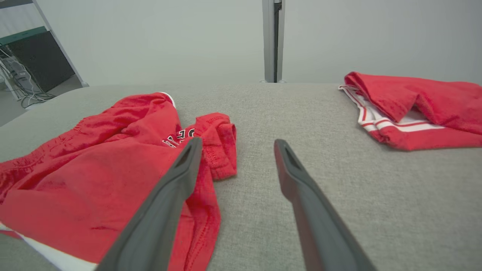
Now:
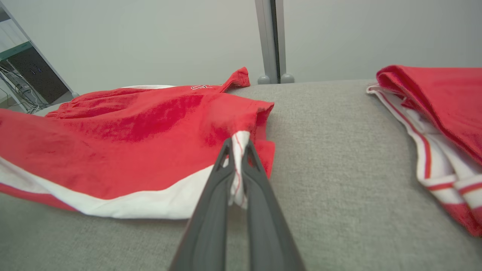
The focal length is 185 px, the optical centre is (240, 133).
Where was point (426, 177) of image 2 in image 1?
[362, 121]
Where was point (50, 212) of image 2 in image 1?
hidden
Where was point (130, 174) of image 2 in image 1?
[194, 122]
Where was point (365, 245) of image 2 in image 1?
[331, 146]
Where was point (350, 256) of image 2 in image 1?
[324, 150]
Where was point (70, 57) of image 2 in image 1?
[88, 48]
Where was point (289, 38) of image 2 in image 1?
[286, 52]
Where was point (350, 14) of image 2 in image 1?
[332, 39]
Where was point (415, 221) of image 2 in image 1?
[355, 139]
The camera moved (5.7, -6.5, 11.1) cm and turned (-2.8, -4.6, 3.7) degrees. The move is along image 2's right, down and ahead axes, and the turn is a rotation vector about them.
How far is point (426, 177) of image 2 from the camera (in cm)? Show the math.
In image 1: (362, 121)
Lens distortion: too large to triangulate
Depth by eye ≈ 11.2 cm
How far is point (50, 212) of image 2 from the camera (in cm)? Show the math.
In image 1: hidden, so can't triangulate
Depth by eye ≈ 16.4 cm
